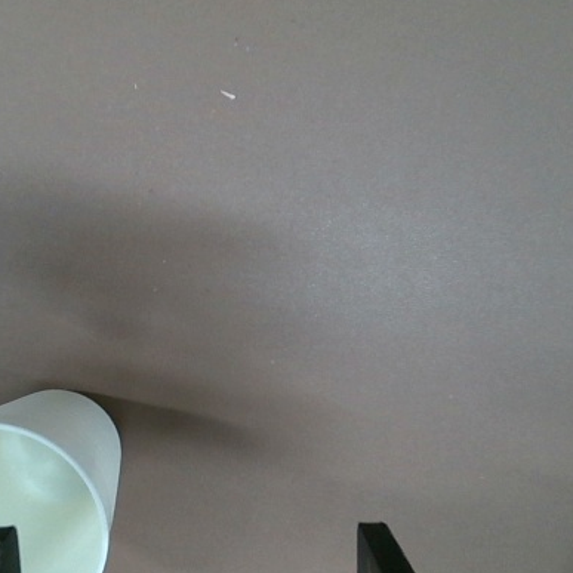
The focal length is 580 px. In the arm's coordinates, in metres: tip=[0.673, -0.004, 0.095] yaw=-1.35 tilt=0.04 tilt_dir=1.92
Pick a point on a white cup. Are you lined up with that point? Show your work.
White cup: pixel (30, 465)
Where the gripper would land: (207, 429)
Error right in the picture ≈ -0.082 m
Error up in the picture ≈ -0.018 m
Picture right, in the arm's axes = (cos(yaw), sin(yaw)) = (cos(-1.35), sin(-1.35)) = (0.219, -0.976)
Picture up, in the arm's axes = (-sin(yaw), cos(yaw)) = (0.976, 0.219)
Move = error right × picture right + error up × picture up = -0.082 × (0.219, -0.976) + (-0.018) × (0.976, 0.219) = (-0.036, 0.076) m
Target = tip + move = (0.673, -0.004) + (-0.036, 0.076) = (0.637, 0.072) m
Distance to move = √((-0.036)² + 0.076²) = 0.084 m
Lined up (within 0.02 m)? 0.084 ≥ 0.02, so no
